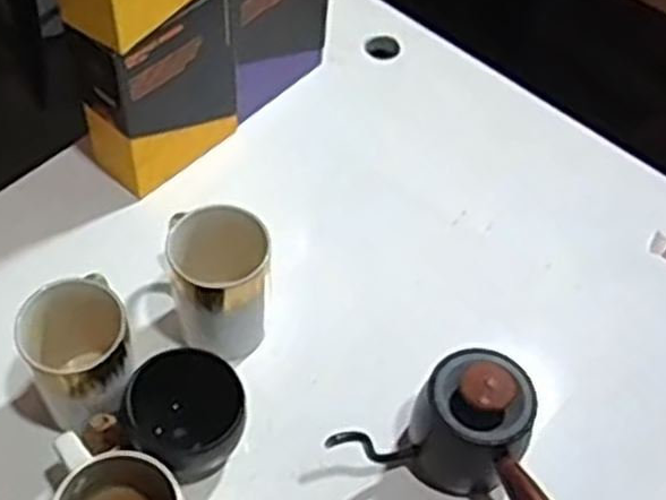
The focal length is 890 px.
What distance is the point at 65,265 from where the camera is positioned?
703 millimetres

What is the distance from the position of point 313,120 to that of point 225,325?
24.4cm

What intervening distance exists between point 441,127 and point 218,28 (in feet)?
0.751

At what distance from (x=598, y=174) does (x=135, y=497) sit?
0.486m

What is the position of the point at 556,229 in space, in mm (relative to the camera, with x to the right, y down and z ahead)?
(186, -17, 759)

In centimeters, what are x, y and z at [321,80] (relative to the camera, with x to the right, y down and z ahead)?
(-1.2, -16.1, 85.6)

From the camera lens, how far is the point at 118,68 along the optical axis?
0.638 metres

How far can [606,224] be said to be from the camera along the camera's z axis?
0.771 meters

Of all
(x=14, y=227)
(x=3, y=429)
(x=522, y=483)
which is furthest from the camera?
(x=14, y=227)

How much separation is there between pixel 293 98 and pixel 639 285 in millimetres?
343

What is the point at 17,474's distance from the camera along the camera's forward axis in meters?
0.612

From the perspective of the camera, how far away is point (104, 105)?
0.694 metres

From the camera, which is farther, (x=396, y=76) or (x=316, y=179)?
(x=396, y=76)

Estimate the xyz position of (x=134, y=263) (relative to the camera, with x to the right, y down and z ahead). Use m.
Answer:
(-0.162, 0.010, 0.720)

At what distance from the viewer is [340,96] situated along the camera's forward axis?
0.847 meters

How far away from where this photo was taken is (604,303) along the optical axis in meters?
0.740

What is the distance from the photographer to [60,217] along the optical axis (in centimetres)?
73.0

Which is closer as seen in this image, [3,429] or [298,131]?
[3,429]

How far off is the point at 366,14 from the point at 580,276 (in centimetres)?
35.4

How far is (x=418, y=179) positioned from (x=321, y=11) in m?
0.181

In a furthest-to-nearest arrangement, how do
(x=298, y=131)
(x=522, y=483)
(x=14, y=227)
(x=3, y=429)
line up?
(x=298, y=131) → (x=14, y=227) → (x=3, y=429) → (x=522, y=483)

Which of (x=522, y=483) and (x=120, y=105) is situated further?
(x=120, y=105)

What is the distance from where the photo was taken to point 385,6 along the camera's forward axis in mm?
920
